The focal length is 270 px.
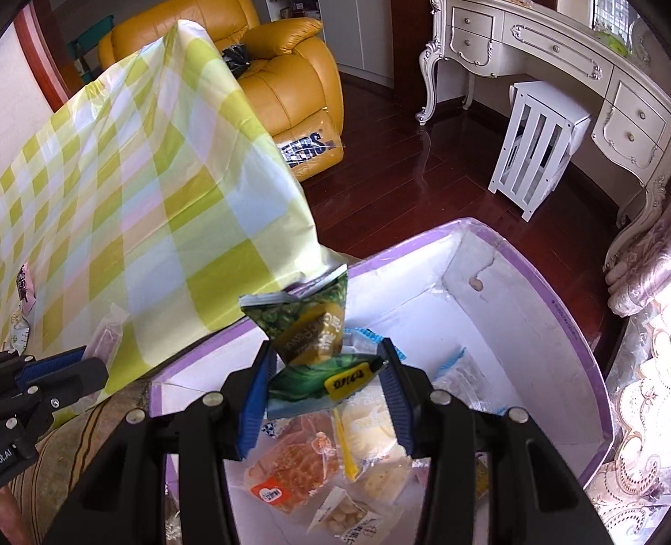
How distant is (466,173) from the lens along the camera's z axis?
105.5 cm

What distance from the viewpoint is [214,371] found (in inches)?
8.11

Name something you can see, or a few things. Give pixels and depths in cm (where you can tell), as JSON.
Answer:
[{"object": "open box", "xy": [563, 325]}, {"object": "orange-labelled cracker pack", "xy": [293, 471], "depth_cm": 17.9}]

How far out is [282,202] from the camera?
7.39 inches

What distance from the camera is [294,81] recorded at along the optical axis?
0.767 m

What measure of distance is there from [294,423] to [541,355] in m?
0.237

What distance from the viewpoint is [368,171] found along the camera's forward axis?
110.4 cm

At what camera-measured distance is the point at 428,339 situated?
0.271m

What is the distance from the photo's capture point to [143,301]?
0.557 ft

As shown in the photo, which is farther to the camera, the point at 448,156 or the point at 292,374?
the point at 448,156

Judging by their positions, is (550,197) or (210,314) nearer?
(210,314)

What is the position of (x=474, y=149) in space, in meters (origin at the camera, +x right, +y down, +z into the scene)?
(0.705, -0.622, 1.147)

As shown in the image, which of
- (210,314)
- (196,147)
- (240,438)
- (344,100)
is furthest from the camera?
(344,100)

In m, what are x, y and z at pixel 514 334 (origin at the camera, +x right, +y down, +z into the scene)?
(0.173, 0.057, 0.215)

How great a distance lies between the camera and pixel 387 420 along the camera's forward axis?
0.593 ft

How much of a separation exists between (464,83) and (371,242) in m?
1.265

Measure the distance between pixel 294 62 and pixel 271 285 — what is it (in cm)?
97.0

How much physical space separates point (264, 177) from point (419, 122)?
1388mm
